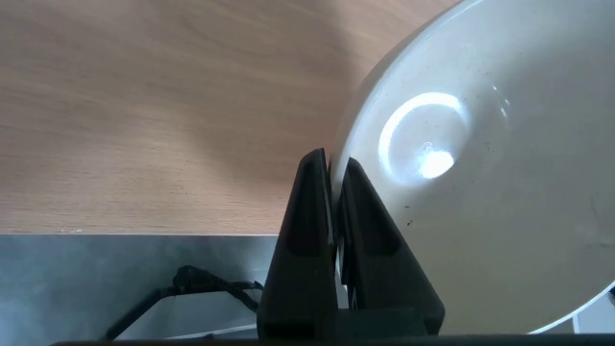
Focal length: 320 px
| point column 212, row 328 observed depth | 67.4 centimetres |
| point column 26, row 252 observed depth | 69.9 centimetres |
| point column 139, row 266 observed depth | 82.2 centimetres |
